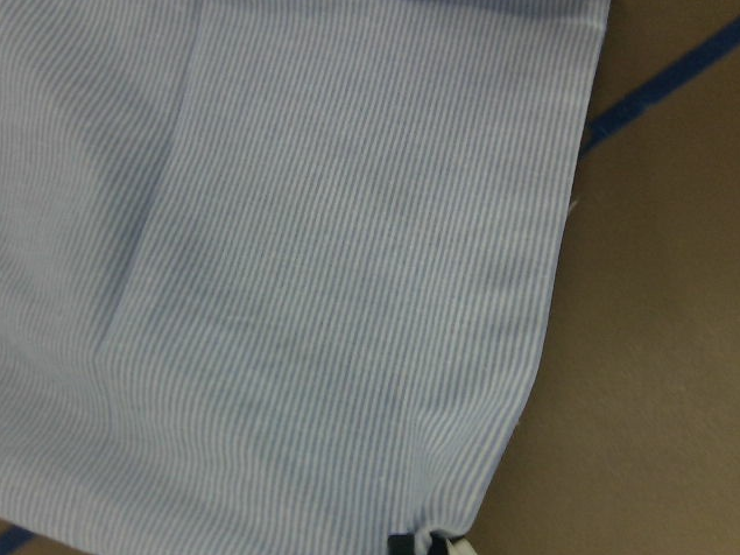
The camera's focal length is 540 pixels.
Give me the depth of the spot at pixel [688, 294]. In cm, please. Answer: 22.2
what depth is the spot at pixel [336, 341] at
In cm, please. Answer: 21.9
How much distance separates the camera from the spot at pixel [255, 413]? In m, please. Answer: 0.212
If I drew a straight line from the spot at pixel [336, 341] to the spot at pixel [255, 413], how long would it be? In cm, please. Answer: 4.2
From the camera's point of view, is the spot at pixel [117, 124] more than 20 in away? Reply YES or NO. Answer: NO
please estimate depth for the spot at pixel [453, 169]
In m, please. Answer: 0.222
